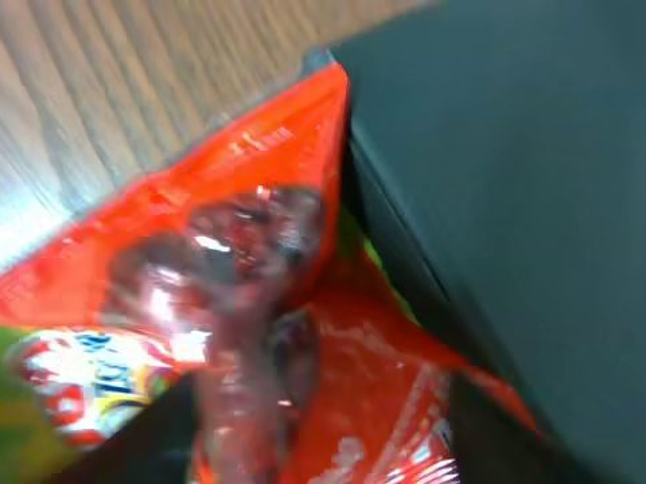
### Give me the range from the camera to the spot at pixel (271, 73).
~19.2 centimetres

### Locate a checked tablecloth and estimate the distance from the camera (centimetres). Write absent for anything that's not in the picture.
absent

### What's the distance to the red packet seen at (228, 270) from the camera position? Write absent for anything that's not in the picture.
~9.3 centimetres

